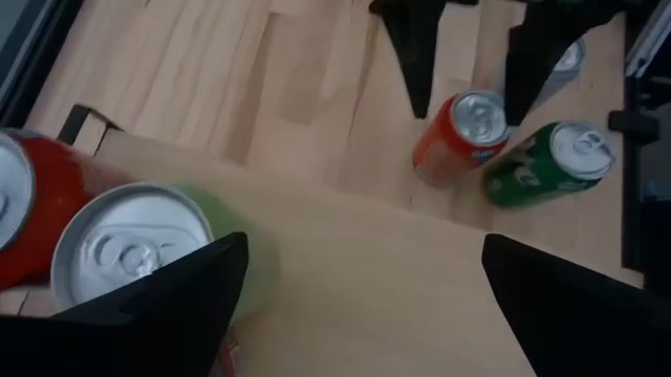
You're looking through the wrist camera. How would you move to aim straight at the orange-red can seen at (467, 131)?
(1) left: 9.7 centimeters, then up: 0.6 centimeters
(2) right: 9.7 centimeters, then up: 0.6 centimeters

(2) right: 9.7 centimeters, then up: 0.6 centimeters

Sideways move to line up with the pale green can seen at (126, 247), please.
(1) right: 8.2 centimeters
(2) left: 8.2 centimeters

(2) left: 8.2 centimeters

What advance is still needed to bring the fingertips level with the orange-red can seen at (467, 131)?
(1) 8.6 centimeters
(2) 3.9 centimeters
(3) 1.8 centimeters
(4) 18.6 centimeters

(4) 18.6 centimeters

